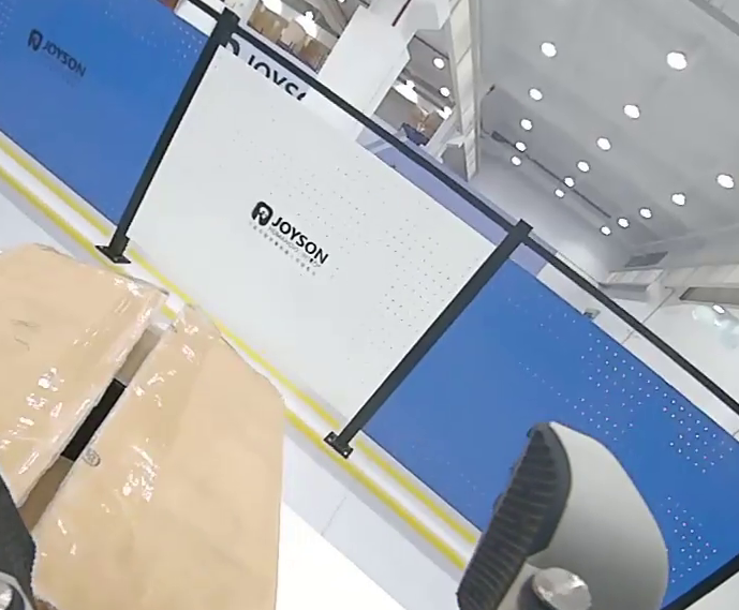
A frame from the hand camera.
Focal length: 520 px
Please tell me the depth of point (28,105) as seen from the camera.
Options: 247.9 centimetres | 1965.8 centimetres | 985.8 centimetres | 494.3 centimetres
247.9 centimetres
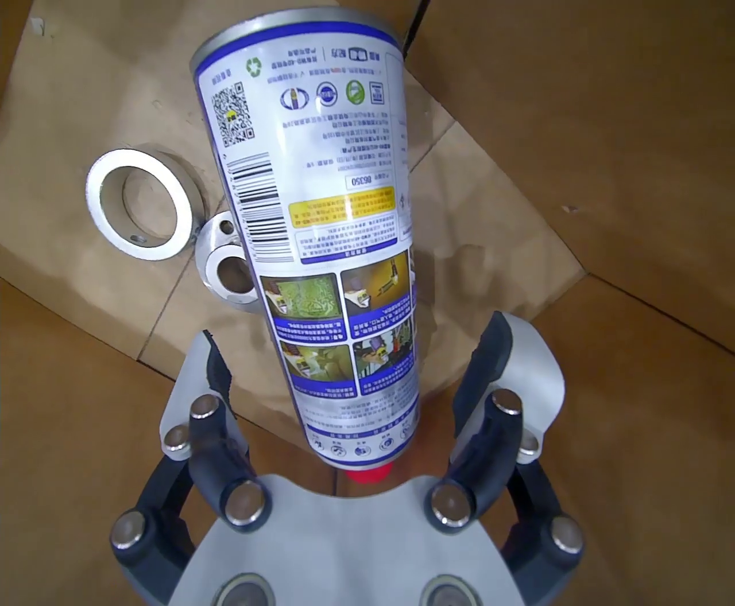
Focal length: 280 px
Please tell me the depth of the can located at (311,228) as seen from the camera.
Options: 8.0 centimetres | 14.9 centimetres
8.0 centimetres
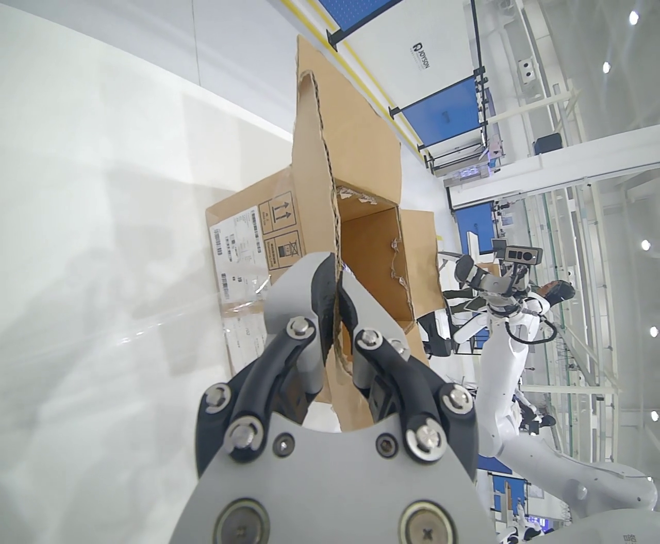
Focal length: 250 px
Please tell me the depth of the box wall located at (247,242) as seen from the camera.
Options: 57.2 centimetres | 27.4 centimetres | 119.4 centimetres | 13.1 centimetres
27.4 centimetres
